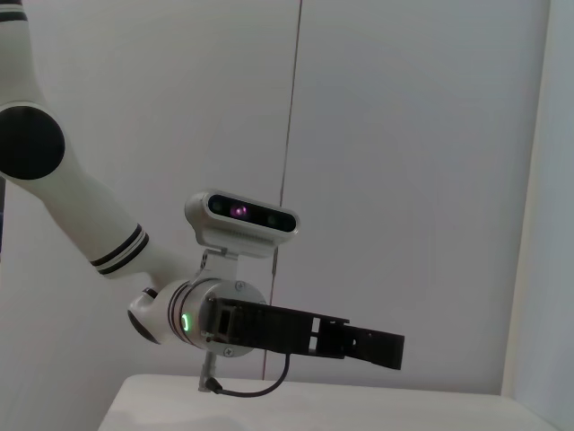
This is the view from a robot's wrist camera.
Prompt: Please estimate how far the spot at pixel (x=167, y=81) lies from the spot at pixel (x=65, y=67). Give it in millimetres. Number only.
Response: 136

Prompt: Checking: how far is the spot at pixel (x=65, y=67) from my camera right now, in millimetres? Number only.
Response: 744

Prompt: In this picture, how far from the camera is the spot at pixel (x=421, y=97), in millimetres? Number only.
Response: 822

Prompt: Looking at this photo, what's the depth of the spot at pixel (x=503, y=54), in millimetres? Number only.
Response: 843

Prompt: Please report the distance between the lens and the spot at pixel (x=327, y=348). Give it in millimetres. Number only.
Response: 428

